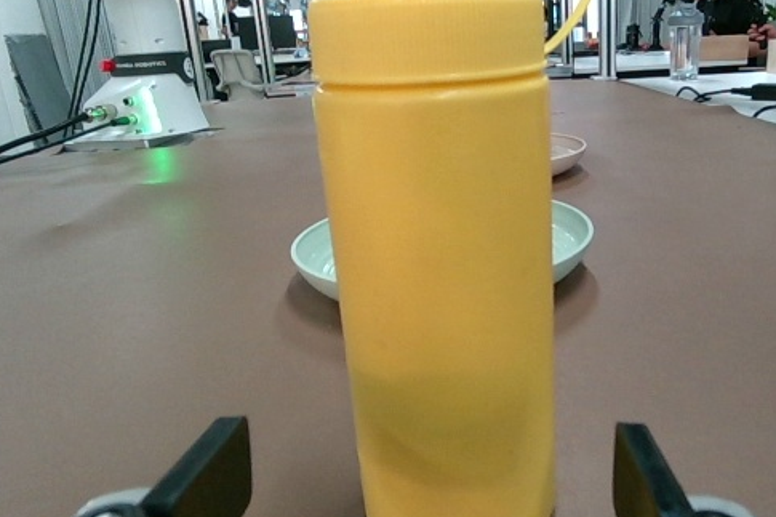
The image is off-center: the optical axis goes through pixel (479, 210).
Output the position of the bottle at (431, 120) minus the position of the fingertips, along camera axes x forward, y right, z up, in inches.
(-0.8, 0.0, 3.2)
